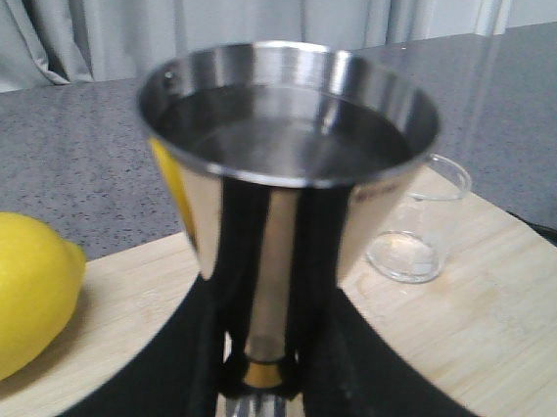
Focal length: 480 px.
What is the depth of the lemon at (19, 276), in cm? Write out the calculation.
Real size: about 6.2 cm
Edge pixels: (19, 214), (19, 368)
Apparent size = 368 - 214 = 154 px
Depth = focal length * real size / apparent size = 480 * 6.2 / 154 = 19.3 cm
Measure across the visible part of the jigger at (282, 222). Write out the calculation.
Real size: about 3.3 cm
Edge pixels: (154, 154), (354, 260)
Apparent size = sqrt((354 - 154)^2 + (260 - 154)^2) = 226 px
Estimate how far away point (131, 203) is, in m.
0.36
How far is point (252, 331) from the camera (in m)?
0.08
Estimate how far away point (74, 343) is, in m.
0.23
